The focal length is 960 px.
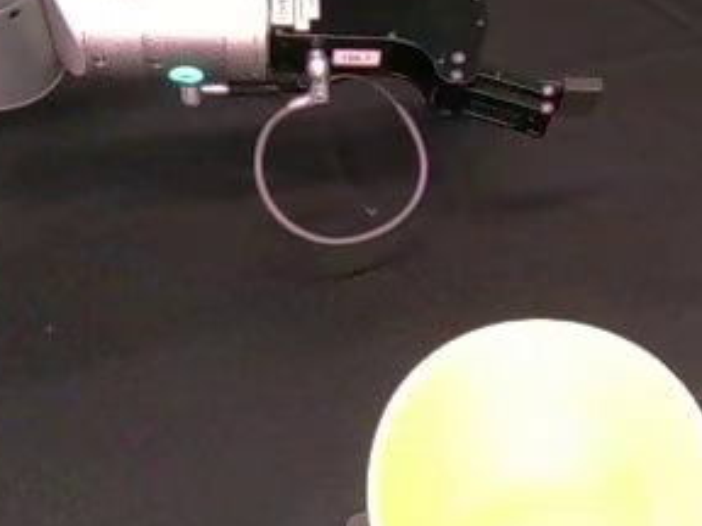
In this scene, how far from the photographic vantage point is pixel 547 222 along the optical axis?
51.2 centimetres

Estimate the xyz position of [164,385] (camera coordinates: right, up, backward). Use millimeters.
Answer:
(-79, -53, -433)

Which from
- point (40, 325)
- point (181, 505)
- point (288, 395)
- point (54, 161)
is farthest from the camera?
point (54, 161)

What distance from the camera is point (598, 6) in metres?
0.707

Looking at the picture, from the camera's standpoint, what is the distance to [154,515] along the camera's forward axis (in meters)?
0.384

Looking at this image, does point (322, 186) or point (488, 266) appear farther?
point (322, 186)

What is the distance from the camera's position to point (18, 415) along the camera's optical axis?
1.387 ft

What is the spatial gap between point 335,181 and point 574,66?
0.205 meters

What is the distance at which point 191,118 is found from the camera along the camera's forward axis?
59.1 cm

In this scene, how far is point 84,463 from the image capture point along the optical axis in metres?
0.403

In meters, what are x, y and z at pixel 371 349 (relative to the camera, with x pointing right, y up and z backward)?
(0.011, -0.040, -0.446)

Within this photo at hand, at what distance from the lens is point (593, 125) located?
0.585m

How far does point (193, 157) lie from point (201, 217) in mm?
57

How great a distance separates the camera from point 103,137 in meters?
0.576

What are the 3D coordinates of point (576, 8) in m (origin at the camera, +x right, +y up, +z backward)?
(0.170, 0.192, -0.703)

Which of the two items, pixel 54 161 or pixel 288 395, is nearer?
pixel 288 395

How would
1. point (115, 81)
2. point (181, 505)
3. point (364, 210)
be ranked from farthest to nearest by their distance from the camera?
point (115, 81) > point (364, 210) > point (181, 505)

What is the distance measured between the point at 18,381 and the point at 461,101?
0.228 meters

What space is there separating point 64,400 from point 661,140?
0.367m

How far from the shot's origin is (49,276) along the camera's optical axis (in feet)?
1.599

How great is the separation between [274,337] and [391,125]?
7.35 inches

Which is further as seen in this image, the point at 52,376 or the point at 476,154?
the point at 476,154

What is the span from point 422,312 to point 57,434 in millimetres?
168
